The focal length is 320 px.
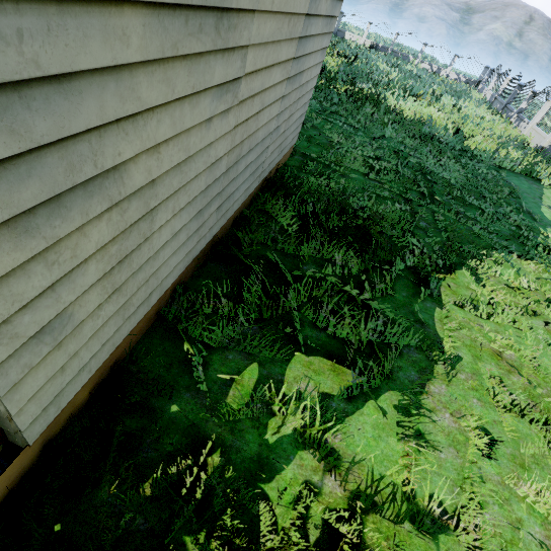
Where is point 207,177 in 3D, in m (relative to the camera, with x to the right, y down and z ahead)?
(-0.72, -1.01, 3.38)

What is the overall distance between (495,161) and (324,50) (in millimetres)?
11040

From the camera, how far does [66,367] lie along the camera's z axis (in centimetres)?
223

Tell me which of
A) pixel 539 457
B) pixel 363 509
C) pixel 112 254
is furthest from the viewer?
pixel 539 457

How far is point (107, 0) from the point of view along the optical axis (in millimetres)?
1401

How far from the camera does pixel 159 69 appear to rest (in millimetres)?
1922

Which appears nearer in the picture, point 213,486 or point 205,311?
point 213,486

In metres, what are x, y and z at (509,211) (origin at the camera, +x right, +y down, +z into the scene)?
(7.09, -1.93, 10.35)

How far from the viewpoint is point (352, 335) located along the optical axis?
166 inches

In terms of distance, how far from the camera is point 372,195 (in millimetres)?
8168

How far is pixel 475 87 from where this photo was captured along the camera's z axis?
34.6 meters

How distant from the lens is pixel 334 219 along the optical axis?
6.53m

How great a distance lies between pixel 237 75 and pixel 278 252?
2.76 metres

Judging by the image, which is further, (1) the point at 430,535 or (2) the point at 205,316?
(2) the point at 205,316

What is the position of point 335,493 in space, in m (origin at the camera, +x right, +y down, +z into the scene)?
(0.55, 2.01, 2.93)

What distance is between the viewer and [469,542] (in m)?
2.95

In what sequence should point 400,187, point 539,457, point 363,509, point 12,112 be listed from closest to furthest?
point 12,112 < point 363,509 < point 539,457 < point 400,187

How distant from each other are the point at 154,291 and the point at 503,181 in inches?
550

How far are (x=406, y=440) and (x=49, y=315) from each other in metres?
3.51

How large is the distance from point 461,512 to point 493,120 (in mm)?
25803

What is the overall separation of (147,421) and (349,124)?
12.5m

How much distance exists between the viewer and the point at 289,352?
12.9 ft
